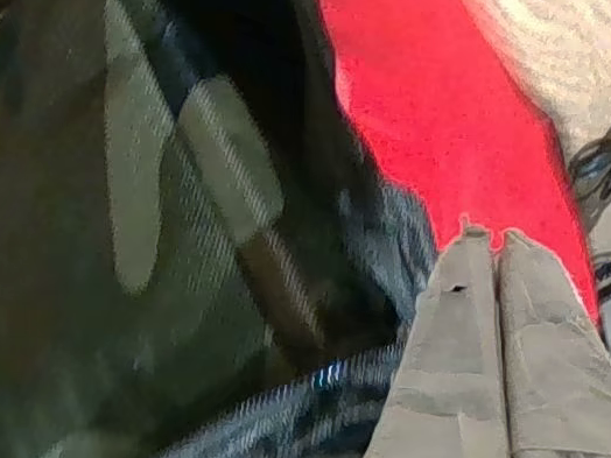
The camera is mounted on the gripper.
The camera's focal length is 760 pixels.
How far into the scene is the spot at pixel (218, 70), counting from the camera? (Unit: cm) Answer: 21.5
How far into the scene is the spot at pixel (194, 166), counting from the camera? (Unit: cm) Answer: 20.2
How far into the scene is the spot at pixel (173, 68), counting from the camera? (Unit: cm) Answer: 21.3
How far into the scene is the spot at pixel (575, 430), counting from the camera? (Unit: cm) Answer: 9.1
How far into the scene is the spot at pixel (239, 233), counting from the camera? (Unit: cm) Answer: 19.1
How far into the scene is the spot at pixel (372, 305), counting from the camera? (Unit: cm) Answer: 17.7
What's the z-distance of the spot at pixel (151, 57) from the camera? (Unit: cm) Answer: 21.8
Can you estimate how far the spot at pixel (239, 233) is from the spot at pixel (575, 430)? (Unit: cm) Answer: 11.5
